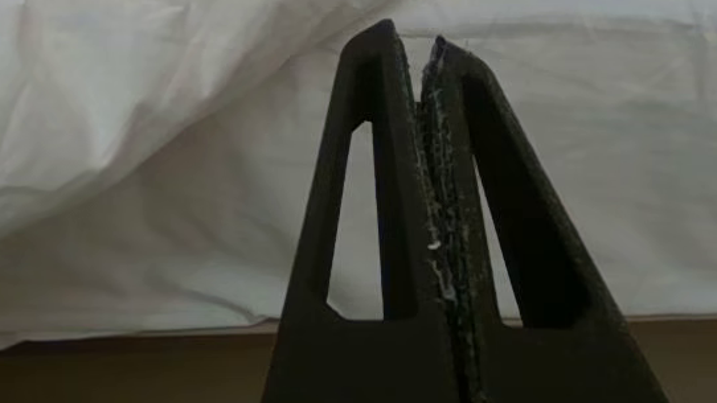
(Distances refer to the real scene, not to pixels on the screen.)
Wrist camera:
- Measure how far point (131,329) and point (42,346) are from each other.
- 166 millimeters.
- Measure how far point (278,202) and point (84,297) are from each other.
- 153 millimeters.
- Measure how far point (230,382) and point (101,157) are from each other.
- 385 millimeters.
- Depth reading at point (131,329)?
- 579 millimeters.
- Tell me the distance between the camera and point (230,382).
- 747 millimeters.
